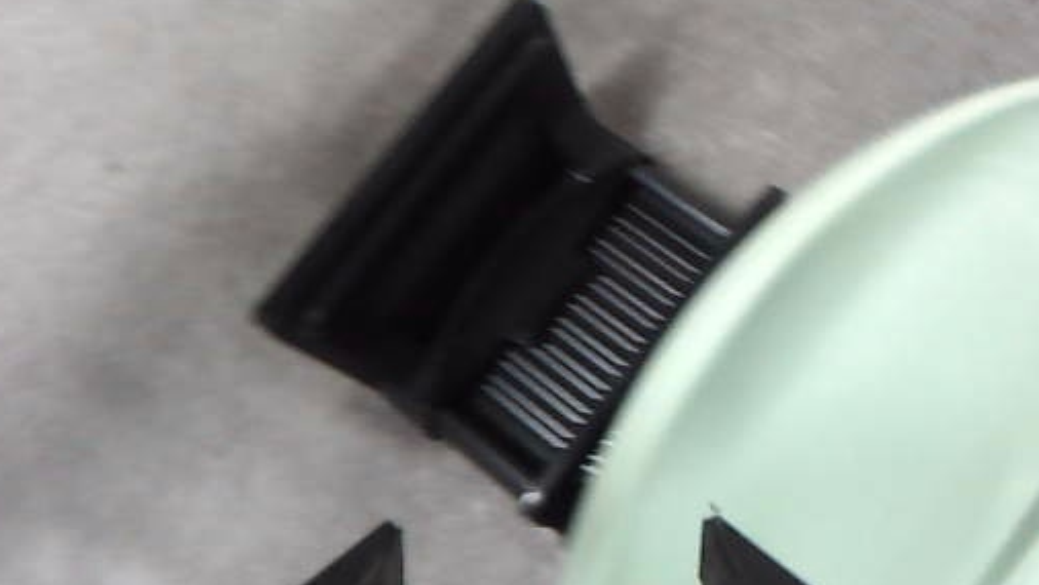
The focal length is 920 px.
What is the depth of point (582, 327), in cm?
28.6
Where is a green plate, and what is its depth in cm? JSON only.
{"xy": [900, 417], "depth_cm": 20.2}
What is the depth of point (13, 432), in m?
0.339
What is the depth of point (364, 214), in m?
0.243
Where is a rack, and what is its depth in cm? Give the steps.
Pixel: (467, 269)
Opposite edges: (409, 420), (614, 134)
Size in pixels = √((614 − 409)² + (420 − 134)²) = 352 px
Physical size ≈ 11.1 cm
Depth = focal length × physical size ÷ size in pixels = 920 × 11.1 ÷ 352 = 29.0 cm
